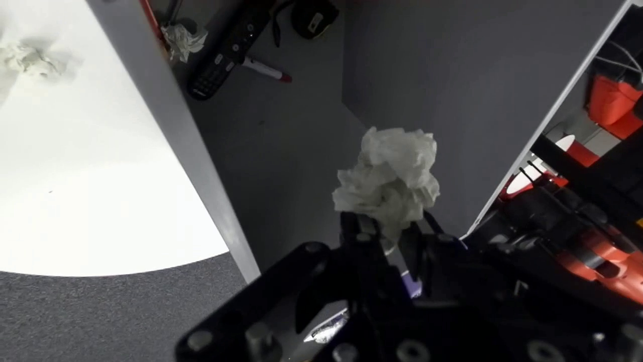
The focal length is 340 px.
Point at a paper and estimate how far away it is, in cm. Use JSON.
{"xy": [186, 43], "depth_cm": 55.1}
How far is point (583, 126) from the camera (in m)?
4.546
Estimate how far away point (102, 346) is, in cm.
258.1
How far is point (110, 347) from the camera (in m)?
2.655
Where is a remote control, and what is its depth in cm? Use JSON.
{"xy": [226, 56], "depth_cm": 59.0}
